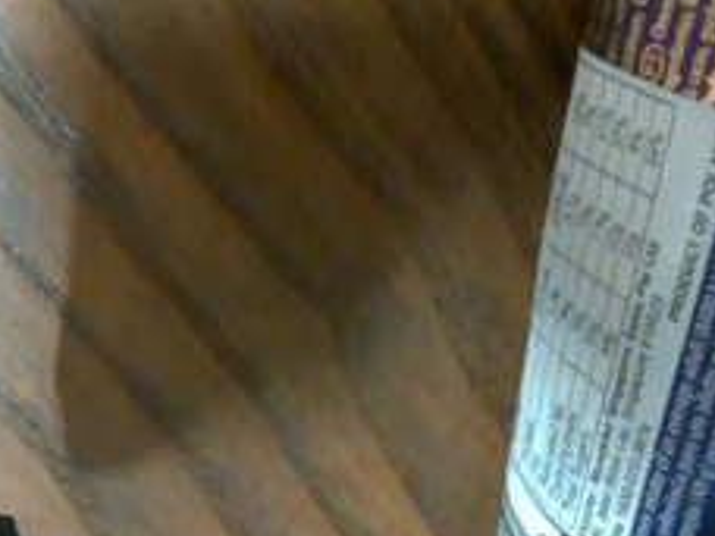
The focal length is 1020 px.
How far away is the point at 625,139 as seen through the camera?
3.11 inches

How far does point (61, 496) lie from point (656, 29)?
78mm

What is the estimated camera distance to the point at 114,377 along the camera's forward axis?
4.17 inches

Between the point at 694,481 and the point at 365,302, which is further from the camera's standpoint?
the point at 365,302

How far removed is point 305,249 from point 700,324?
0.133 feet

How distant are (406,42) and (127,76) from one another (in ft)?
0.08

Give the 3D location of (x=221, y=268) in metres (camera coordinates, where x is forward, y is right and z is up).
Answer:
(0.102, -0.013, 0.000)

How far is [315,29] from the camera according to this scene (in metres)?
0.09

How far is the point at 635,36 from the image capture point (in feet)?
0.25

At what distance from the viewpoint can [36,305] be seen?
0.10 meters

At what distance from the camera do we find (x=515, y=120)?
0.10m

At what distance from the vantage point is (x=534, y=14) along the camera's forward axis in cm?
9.3

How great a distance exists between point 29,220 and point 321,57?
3.1cm

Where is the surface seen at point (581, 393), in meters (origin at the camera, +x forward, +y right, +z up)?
(0.087, 0.019, -0.011)

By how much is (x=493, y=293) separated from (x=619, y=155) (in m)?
0.03

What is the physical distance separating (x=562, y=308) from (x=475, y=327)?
2.1 centimetres

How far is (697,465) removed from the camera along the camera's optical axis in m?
0.08

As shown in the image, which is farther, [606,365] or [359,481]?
[359,481]

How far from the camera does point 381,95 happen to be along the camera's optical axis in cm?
9.5

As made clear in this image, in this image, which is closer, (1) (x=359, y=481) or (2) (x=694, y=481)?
(2) (x=694, y=481)

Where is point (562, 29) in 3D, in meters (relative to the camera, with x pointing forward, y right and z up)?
(0.094, 0.019, 0.023)
